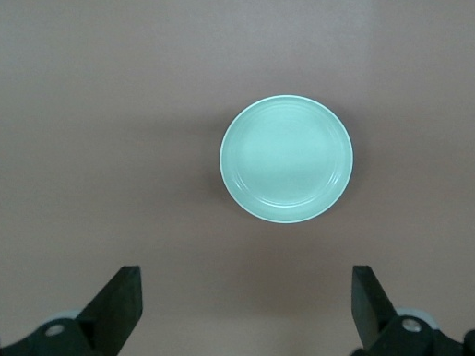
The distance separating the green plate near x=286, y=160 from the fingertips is 39.1 cm.
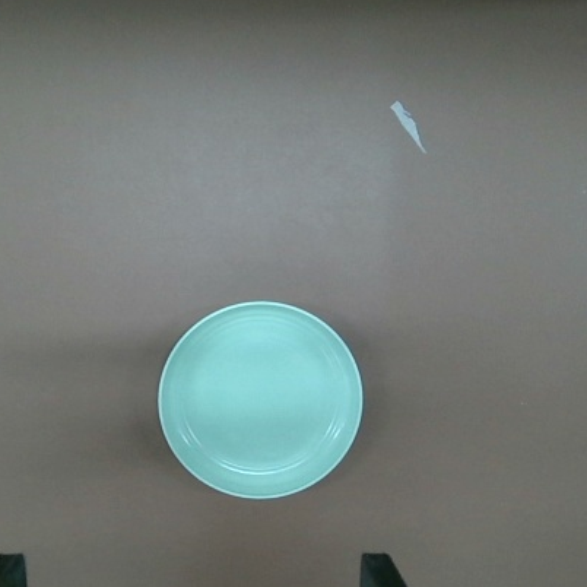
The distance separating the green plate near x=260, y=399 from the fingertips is 40.7 cm.
